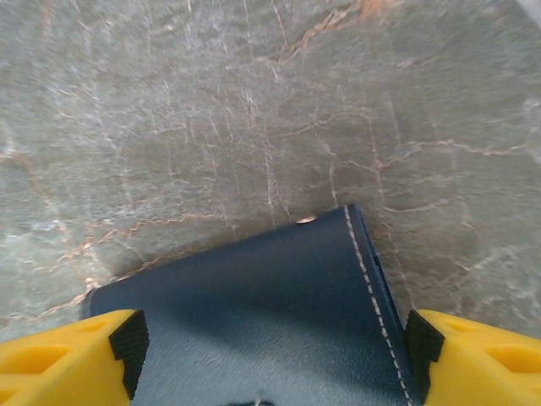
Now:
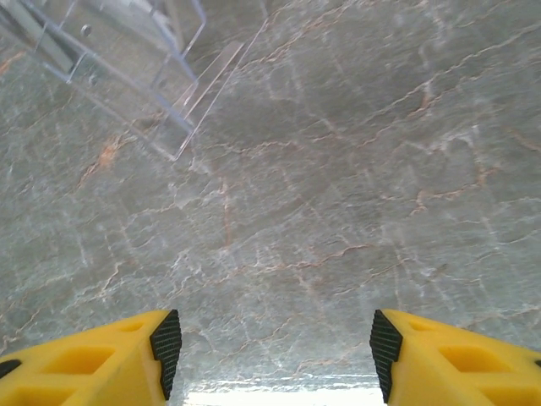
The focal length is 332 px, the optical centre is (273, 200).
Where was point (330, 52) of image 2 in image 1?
out of view
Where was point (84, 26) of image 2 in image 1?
out of view
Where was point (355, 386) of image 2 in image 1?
out of view
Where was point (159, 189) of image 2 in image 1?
[497, 106]
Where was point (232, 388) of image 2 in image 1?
out of view
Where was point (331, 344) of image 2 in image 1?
out of view
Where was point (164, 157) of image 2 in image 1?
[539, 34]
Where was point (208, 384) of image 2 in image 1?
out of view
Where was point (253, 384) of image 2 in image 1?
out of view
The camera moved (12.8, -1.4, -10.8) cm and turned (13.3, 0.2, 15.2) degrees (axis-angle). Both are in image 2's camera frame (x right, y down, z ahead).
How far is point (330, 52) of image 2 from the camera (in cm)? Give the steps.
In image 1: out of view, so can't triangulate
Estimated depth ≈ 18.4 cm
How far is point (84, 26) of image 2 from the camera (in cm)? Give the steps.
In image 1: out of view, so can't triangulate
Estimated depth ≈ 21.0 cm
